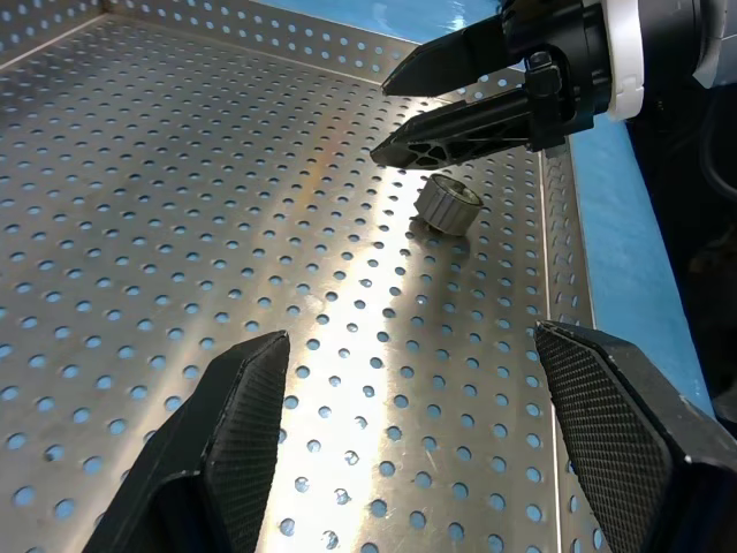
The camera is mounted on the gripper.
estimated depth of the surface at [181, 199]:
25.8 cm.
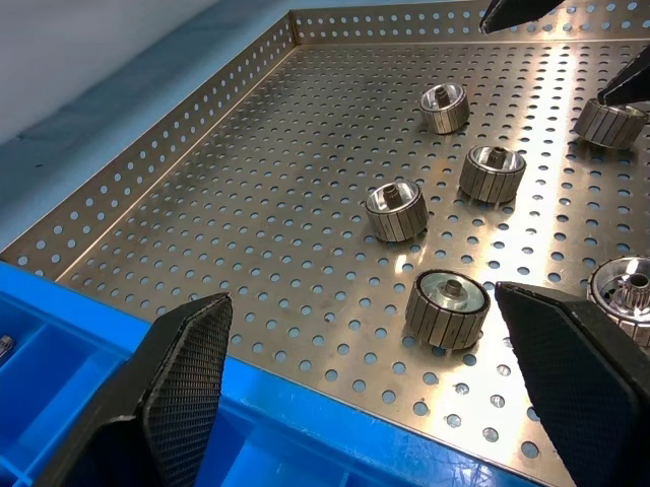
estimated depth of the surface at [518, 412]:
17.5 cm.
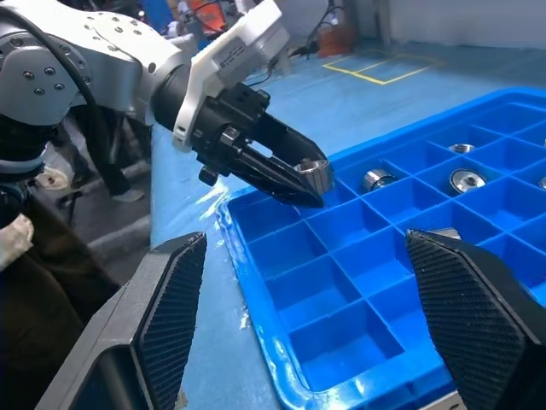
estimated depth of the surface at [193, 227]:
42.9 cm.
